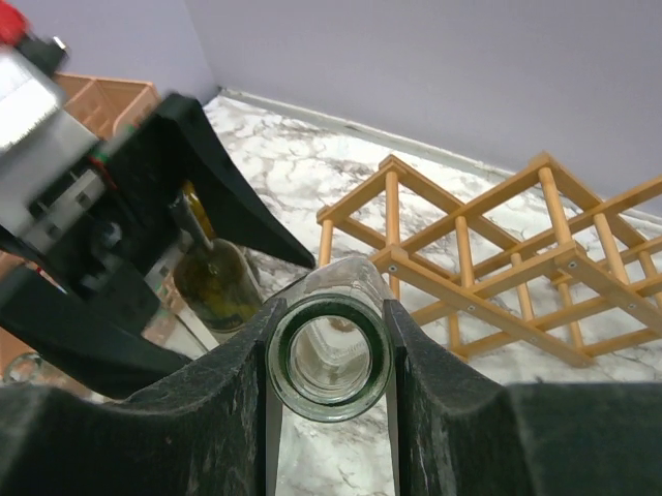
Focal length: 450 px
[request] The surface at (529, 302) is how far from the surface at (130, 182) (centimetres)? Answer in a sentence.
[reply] It comes to 43.2 cm.
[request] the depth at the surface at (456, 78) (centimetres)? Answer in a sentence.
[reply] The surface at (456, 78) sits about 68.2 cm away.
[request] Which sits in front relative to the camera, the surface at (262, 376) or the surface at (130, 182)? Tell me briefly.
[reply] The surface at (262, 376), I think.
